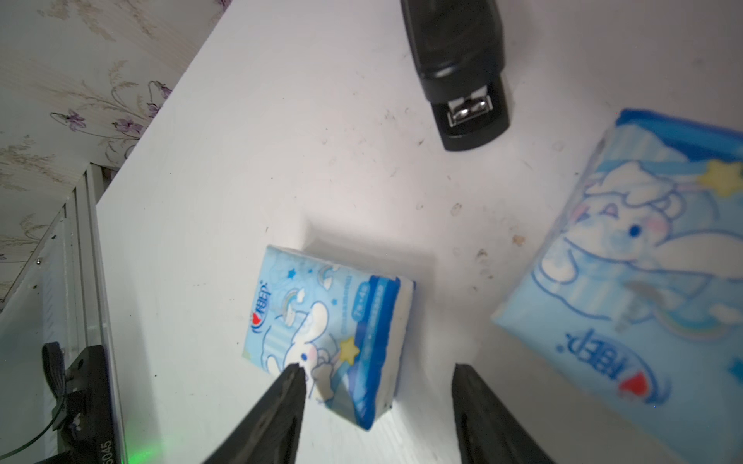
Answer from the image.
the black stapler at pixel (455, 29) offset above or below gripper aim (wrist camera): 4 inches up.
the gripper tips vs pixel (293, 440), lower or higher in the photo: Higher.
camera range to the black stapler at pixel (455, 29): 3 inches.
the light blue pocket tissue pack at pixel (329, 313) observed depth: 4 inches.
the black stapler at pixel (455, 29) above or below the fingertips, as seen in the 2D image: Above.
